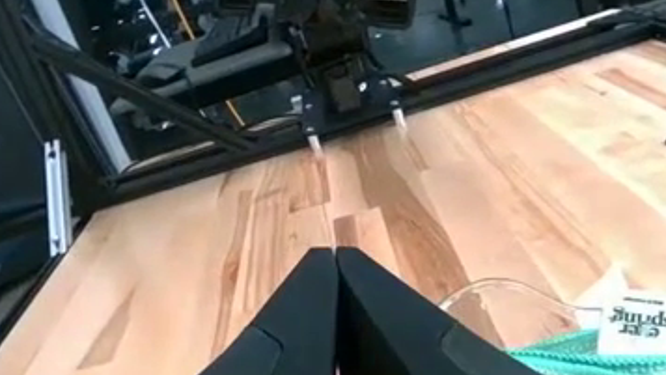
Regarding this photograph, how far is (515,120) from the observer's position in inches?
25.27

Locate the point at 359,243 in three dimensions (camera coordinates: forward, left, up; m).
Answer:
(0.506, -0.020, -0.046)

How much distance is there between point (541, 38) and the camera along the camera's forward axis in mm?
883

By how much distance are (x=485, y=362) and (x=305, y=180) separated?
0.597 m

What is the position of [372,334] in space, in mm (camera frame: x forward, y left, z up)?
(77, -5, -18)

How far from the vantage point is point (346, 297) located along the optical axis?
88 mm

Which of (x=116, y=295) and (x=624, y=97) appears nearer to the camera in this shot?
(x=116, y=295)

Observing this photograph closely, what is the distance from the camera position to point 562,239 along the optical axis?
43.0 cm

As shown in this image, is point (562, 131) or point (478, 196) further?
point (562, 131)

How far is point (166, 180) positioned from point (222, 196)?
0.428 feet

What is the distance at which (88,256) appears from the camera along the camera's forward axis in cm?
64.8

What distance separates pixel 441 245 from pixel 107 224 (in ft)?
1.432

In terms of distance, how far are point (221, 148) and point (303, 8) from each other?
0.964 ft

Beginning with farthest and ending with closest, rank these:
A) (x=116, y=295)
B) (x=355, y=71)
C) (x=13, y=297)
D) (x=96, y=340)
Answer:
(x=355, y=71) → (x=13, y=297) → (x=116, y=295) → (x=96, y=340)

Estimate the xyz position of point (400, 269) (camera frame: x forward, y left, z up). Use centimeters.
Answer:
(45.5, -4.8, -6.0)

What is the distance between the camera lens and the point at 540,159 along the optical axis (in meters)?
0.548

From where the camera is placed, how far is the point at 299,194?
2.065ft

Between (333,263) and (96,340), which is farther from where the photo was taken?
(96,340)

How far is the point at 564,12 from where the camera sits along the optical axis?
2.967m

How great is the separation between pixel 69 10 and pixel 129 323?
3240 millimetres

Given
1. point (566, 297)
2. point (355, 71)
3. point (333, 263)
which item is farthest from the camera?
point (355, 71)

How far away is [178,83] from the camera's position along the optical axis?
111.0 cm

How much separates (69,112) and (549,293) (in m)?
0.609
